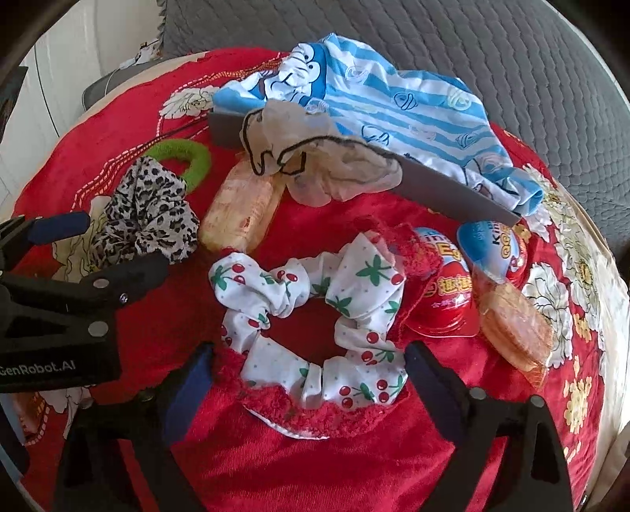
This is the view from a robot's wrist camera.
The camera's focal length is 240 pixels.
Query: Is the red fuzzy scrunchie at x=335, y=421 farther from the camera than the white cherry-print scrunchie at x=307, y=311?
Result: No.
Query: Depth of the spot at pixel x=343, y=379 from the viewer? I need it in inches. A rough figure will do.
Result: Its depth is about 4 inches.
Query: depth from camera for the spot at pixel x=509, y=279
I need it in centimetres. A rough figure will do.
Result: 13 centimetres from the camera.
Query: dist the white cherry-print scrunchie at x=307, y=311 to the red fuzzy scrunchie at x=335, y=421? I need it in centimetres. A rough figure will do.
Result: About 6 centimetres, straight-line.
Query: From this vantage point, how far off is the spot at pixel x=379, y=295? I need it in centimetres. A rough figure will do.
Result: It's roughly 10 centimetres from the lens.
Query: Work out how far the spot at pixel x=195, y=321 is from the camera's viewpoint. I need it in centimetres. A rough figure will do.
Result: I'd estimate 12 centimetres.
